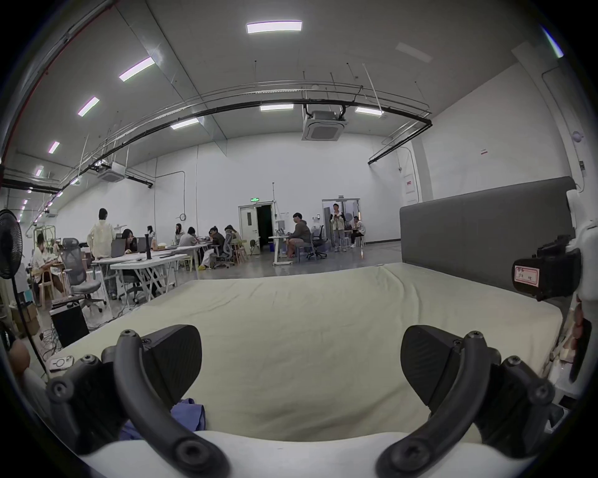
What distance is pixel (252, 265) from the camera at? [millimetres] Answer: Approximately 4808 mm.
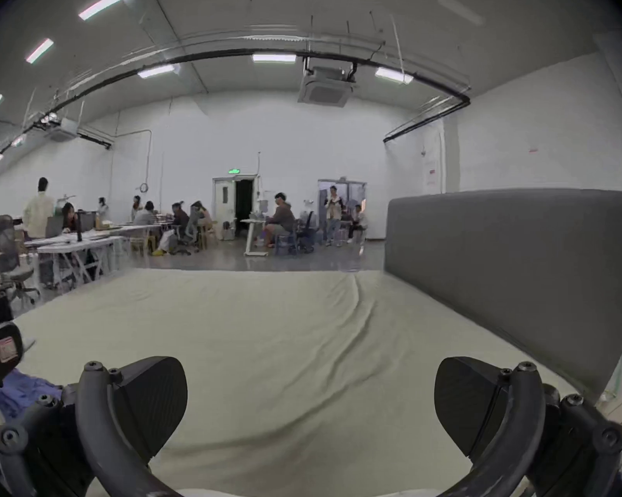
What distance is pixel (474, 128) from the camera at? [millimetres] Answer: Approximately 5356 mm.
